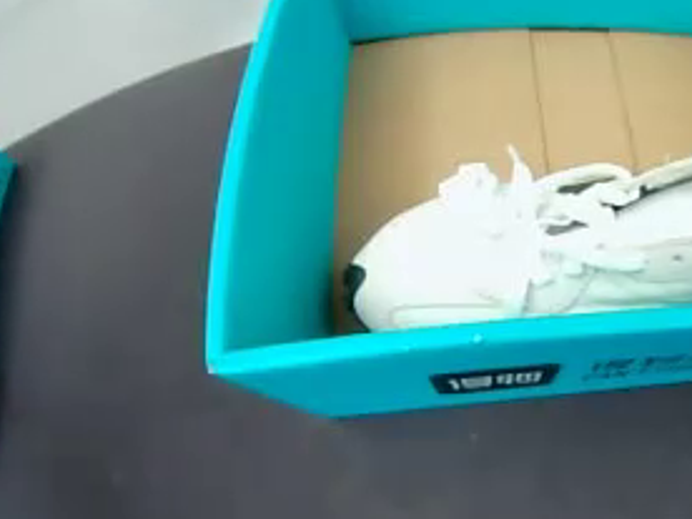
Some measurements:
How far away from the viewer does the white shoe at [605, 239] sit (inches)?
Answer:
8.3 in.
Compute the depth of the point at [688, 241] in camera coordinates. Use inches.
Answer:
7.3 in, roughly.
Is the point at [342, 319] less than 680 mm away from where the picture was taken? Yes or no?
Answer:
Yes
